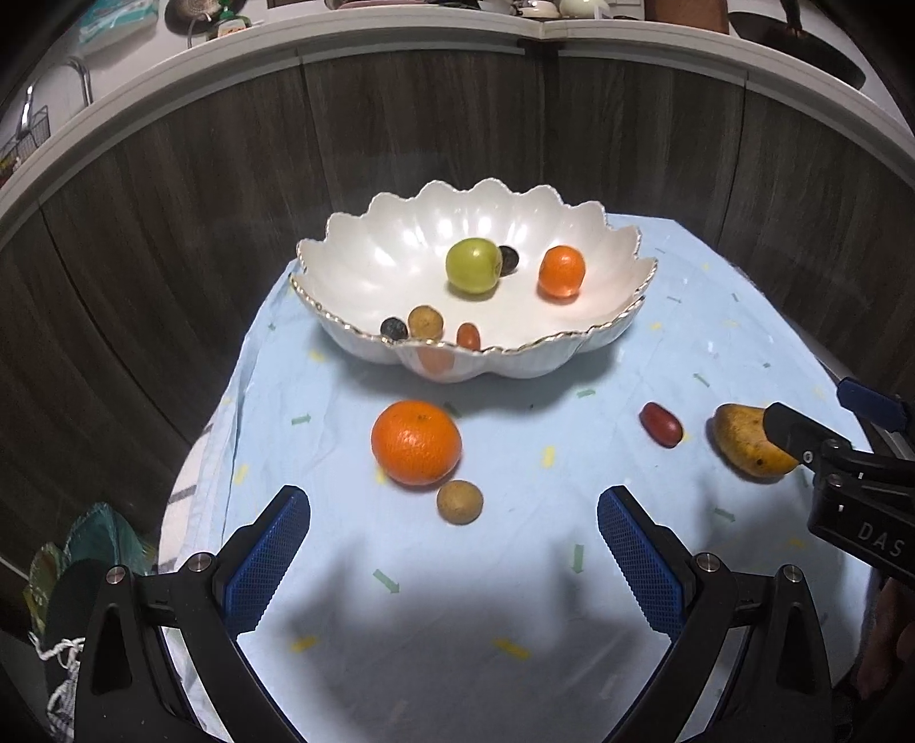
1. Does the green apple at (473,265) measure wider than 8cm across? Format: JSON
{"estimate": false}
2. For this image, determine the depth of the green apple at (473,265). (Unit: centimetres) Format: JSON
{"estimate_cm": 26.7}
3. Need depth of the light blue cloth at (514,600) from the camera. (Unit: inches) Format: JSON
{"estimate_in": 5.6}
